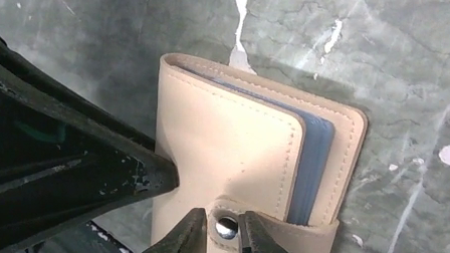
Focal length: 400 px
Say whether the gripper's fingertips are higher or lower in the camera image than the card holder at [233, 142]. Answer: Lower.
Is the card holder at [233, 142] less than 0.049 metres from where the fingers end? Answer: Yes.
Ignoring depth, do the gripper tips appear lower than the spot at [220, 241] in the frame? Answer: No.
